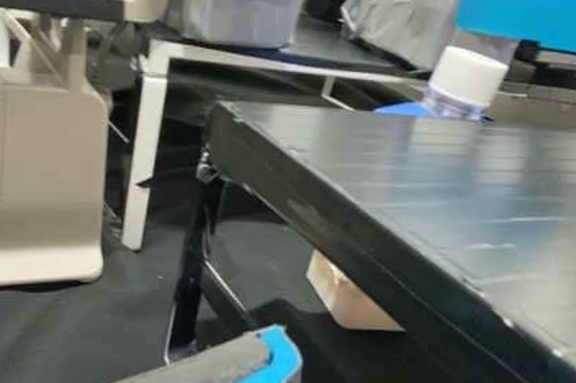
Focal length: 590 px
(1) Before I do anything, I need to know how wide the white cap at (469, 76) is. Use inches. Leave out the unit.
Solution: 1.5
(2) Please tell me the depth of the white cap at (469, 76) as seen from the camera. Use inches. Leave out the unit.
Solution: 14.1
